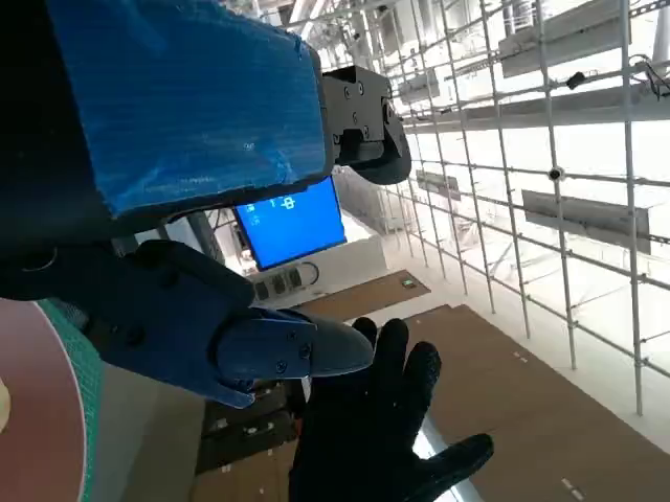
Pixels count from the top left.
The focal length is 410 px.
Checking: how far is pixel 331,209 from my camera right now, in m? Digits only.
1.42
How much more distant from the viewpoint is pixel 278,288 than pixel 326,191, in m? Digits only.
3.32
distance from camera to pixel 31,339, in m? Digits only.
0.29
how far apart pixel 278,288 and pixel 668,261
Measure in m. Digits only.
3.51
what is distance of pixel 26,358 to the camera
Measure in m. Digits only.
0.29
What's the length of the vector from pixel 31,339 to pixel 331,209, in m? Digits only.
1.17
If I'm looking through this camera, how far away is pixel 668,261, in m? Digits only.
2.25
